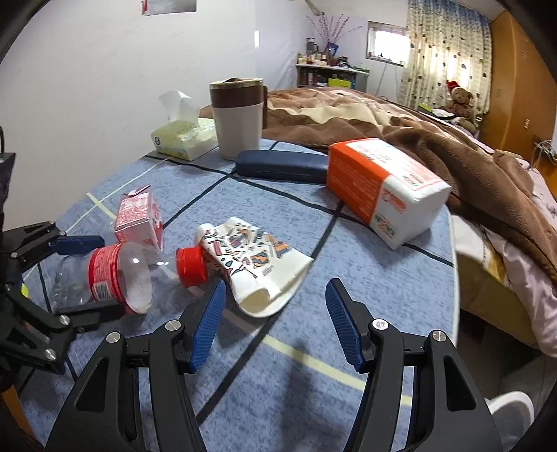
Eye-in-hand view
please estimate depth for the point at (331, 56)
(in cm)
Roughly 180.7 centimeters from the viewpoint.
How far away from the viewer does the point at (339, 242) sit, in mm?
Around 204 millimeters.
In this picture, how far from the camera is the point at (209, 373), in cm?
Its depth is about 12.1 centimeters.
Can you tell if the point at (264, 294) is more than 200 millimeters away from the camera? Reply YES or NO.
NO
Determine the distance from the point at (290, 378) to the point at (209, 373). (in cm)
Roughly 5.6 centimeters.
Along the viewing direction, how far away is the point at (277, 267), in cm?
Depth: 16.7 centimeters.
